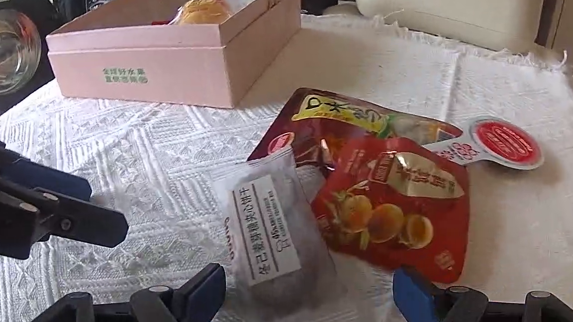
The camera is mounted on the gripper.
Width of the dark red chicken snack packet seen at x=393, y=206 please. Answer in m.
To fit around the dark red chicken snack packet seen at x=393, y=206, the fingers should spread 0.08 metres.
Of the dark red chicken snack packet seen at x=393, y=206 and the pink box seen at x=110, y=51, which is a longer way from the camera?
Looking at the dark red chicken snack packet seen at x=393, y=206 and the pink box seen at x=110, y=51, the one further back is the pink box.
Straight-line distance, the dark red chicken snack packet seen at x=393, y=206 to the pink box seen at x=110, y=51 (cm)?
The distance of the dark red chicken snack packet seen at x=393, y=206 from the pink box seen at x=110, y=51 is about 25 centimetres.
